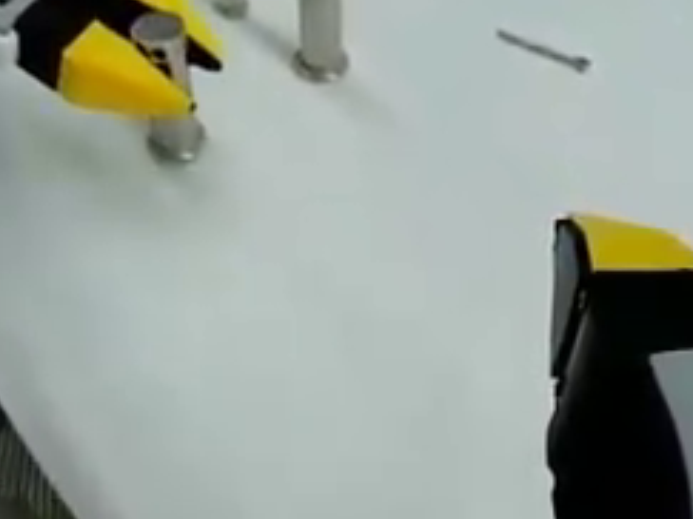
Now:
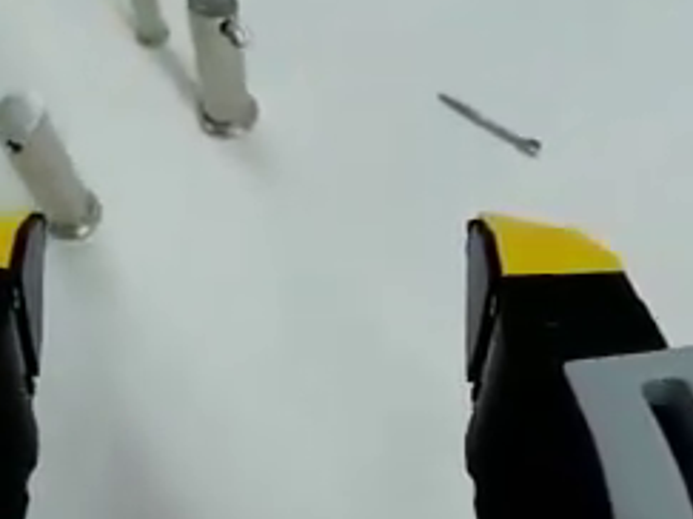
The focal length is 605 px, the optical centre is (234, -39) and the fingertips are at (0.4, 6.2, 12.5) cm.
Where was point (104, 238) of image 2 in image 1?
[208, 165]
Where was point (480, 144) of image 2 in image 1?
[537, 70]
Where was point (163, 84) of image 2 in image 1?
[253, 42]
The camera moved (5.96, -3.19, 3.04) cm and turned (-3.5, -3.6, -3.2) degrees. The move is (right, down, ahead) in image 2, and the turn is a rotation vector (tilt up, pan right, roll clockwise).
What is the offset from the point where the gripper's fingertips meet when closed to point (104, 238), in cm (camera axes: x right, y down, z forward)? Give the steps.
Same point in image 1: (208, 165)
Lens distortion: too large to triangulate
Estimated depth ≈ 21.1 cm
Right of the camera ≈ -5.0 cm
Down from the camera ≈ 10.6 cm
Offset = (right, down, depth) - fingertips = (-5.0, 10.6, 21.1) - (0.4, 6.2, 12.5) = (-5.4, 4.4, 8.6) cm
Between the fingers? no
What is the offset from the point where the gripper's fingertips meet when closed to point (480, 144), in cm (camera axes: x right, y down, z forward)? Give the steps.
Same point in image 1: (537, 70)
Lens distortion: too large to triangulate
Estimated depth ≈ 22.9 cm
Right of the camera ≈ 10.2 cm
Down from the camera ≈ 7.6 cm
Offset = (right, down, depth) - fingertips = (10.2, 7.6, 22.9) - (0.4, 6.2, 12.5) = (9.8, 1.4, 10.4) cm
Between the fingers? no
